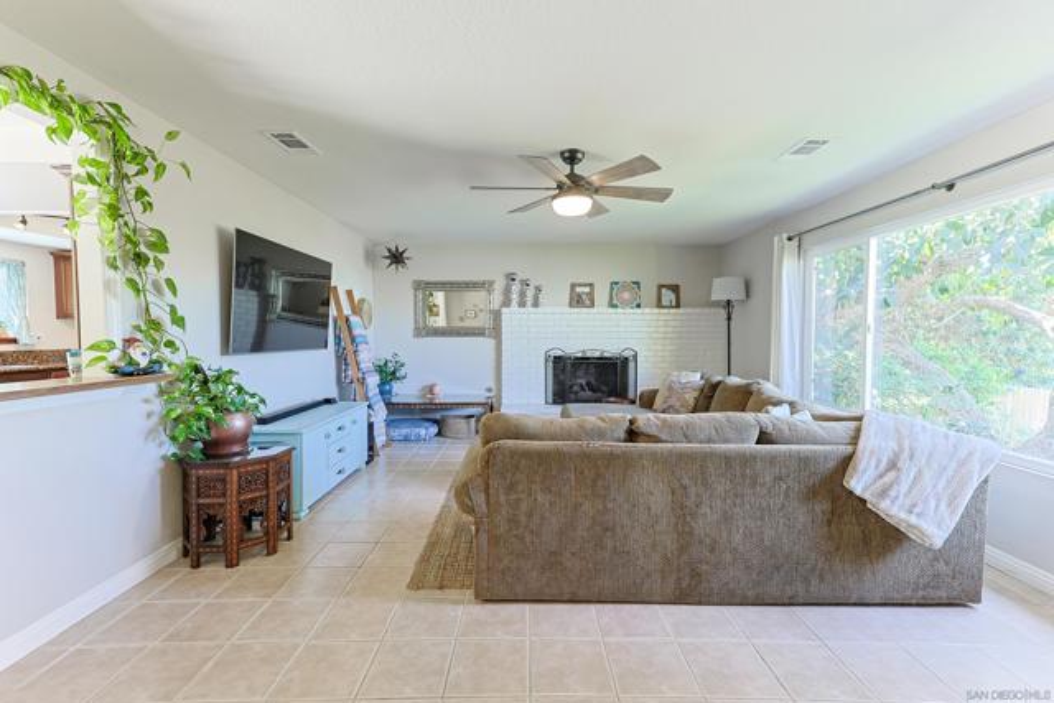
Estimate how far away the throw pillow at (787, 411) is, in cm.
276.0
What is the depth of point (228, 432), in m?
2.52
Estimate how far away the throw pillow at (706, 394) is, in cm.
443.4
